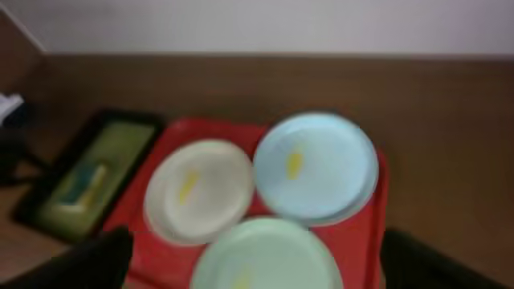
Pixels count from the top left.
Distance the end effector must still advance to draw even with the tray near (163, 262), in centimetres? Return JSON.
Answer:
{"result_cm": 20.3}
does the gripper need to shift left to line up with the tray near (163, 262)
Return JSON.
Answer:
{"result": true}
